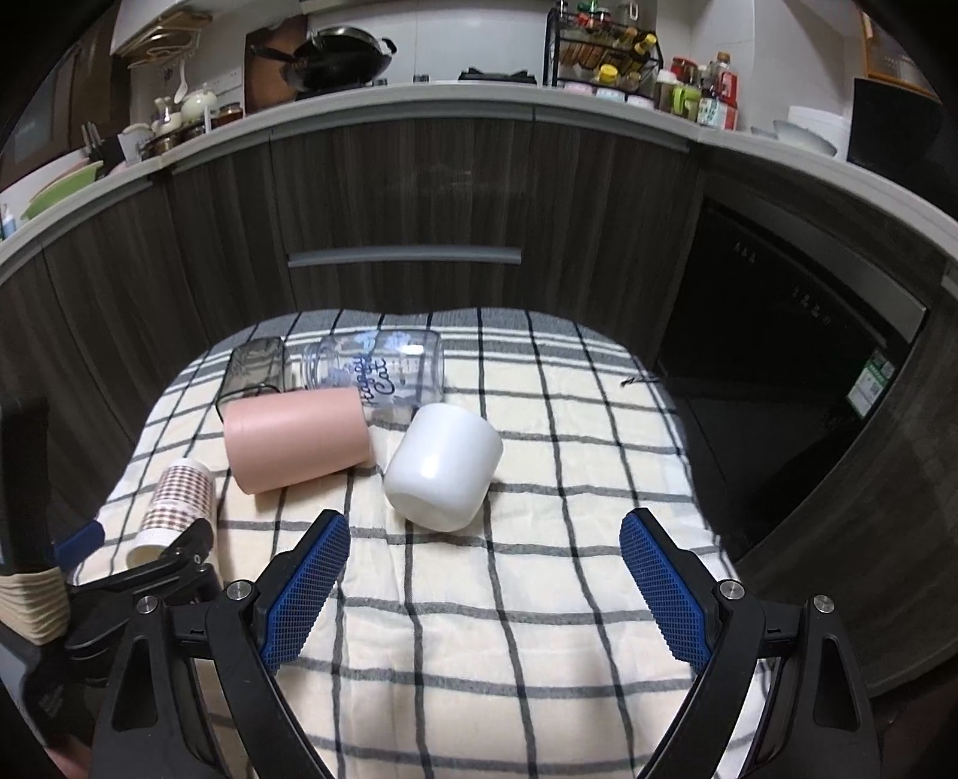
Query: Edge to edge, how wide is the white cup (centimetres)?
Result: 6.3 cm
Query: Looking at this photo, what's the depth of the white cup (centimetres)?
Result: 21.2 cm
